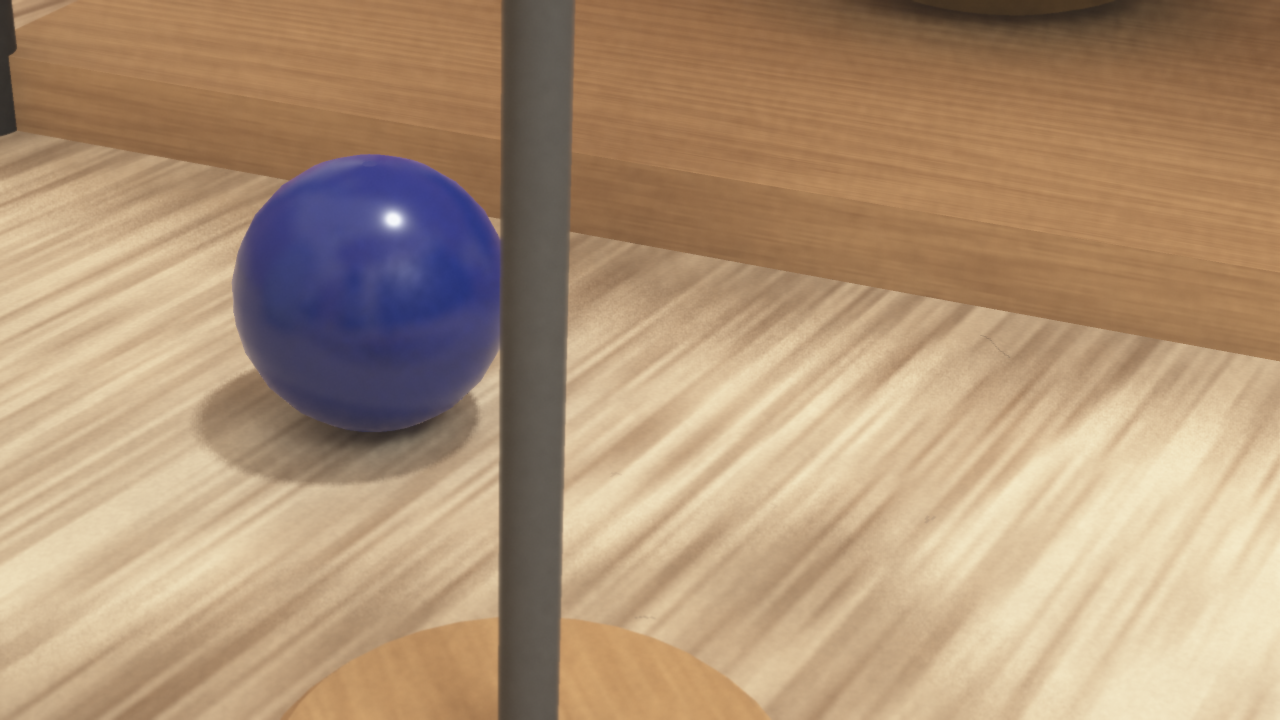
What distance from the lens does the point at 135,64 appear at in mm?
380

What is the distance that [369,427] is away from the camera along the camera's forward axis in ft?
0.913

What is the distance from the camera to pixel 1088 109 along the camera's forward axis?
14.87 inches

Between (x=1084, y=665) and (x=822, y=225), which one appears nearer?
(x=1084, y=665)

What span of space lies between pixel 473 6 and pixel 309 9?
35 mm

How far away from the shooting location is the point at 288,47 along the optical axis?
392 millimetres

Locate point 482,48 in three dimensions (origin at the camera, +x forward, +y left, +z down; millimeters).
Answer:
(396, 32, -63)

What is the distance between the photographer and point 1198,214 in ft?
1.094

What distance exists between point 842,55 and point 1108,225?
91mm

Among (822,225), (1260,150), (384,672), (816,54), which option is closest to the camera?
(384,672)

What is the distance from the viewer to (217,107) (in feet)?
1.213

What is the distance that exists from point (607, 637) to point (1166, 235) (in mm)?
141

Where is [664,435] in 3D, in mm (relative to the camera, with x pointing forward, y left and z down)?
(291, -4, 11)

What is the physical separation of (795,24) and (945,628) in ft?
0.652

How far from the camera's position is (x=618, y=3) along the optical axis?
0.426m

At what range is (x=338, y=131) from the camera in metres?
0.363

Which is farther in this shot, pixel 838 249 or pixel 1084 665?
pixel 838 249

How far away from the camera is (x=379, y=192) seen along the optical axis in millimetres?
269

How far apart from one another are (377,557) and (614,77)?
0.152 meters

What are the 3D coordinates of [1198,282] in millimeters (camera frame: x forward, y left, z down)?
(319, -90, -13)

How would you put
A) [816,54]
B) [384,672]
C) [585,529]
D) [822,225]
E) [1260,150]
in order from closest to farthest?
1. [384,672]
2. [585,529]
3. [822,225]
4. [1260,150]
5. [816,54]

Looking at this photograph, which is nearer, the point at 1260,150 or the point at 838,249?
the point at 838,249
